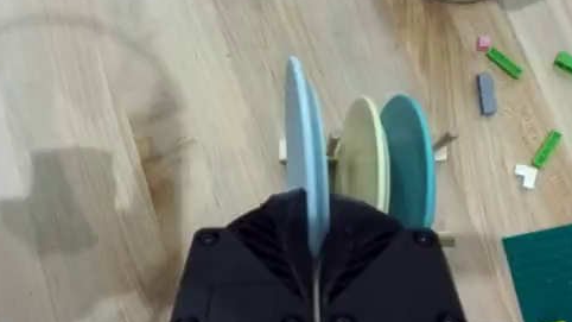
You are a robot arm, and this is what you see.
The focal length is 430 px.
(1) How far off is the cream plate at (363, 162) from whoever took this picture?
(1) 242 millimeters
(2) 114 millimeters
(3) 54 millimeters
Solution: 1
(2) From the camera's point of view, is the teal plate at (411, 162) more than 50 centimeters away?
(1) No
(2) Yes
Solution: 1
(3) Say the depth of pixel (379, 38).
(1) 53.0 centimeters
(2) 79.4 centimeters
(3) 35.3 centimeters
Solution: 3
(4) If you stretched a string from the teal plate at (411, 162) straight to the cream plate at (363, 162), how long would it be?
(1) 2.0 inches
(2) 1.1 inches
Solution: 2
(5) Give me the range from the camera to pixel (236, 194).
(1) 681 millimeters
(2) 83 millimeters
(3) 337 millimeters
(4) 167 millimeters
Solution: 3
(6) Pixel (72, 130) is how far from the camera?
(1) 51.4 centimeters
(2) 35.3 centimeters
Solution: 2
